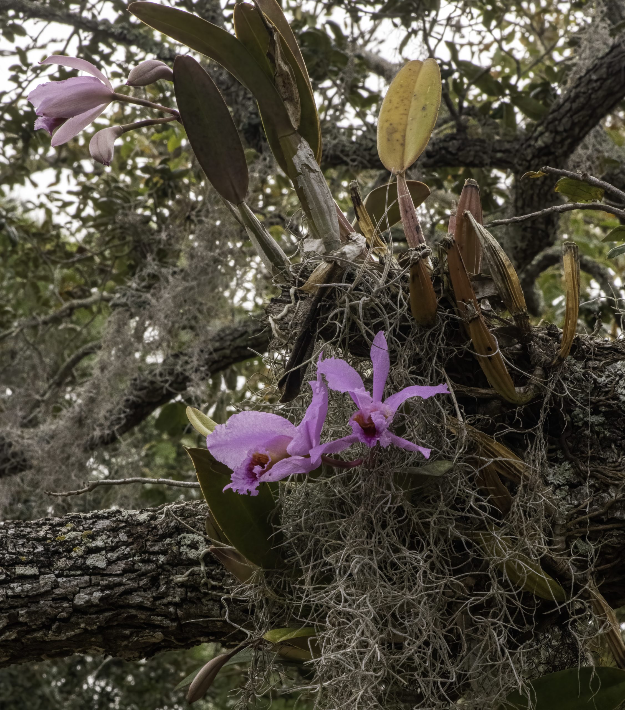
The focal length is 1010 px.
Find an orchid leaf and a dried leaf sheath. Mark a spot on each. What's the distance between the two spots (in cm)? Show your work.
Orchid leaf: pixel (210, 129), depth ≈ 99.7 cm
Dried leaf sheath: pixel (478, 327), depth ≈ 93.2 cm
Offset in the image plane ≈ 32.1 cm
Depth offset = 99.7 − 93.2 = 6.5 cm
Distance = √(offset in the image plane² + depth offset²) = √(32.1² + 6.5²) = 32.8 cm
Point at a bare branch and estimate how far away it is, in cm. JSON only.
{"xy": [125, 483], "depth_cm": 110.1}
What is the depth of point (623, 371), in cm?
99.8
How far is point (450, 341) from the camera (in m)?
0.975
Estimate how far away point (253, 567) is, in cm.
101.7
